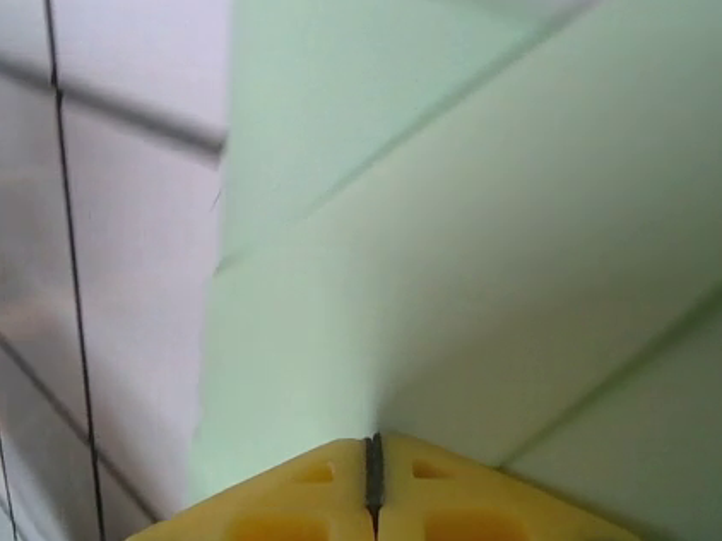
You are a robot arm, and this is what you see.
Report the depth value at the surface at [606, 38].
Estimated at 5.9 cm.
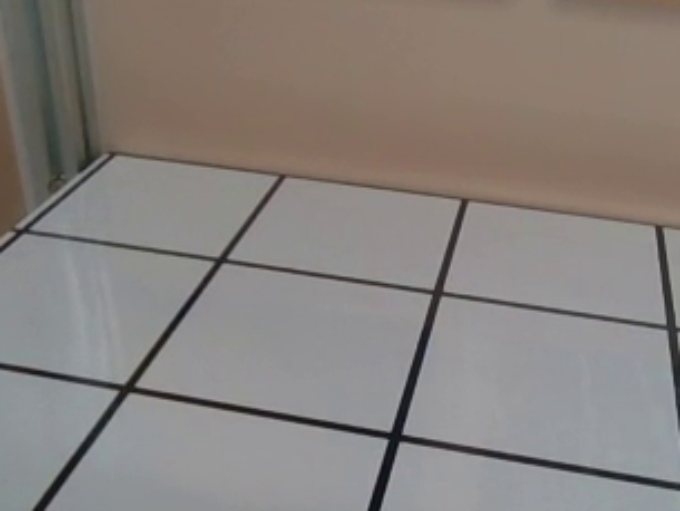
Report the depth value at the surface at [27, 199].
Estimated at 51.0 cm.
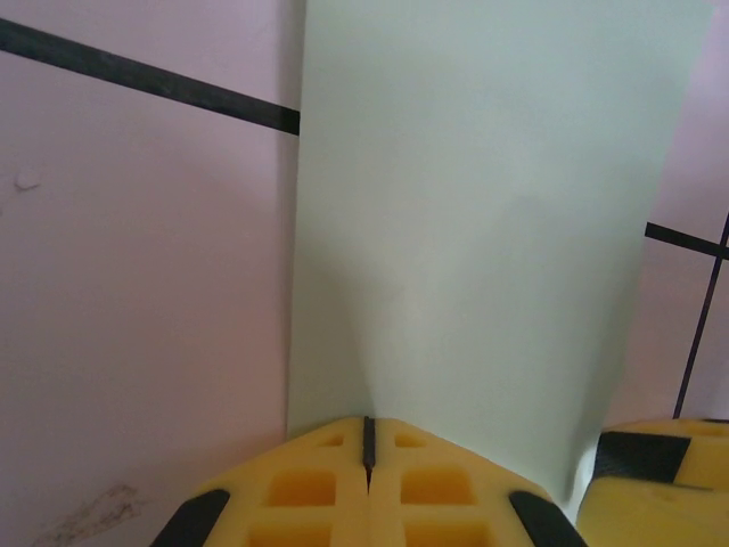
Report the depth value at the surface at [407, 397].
Estimated at 9.7 cm.
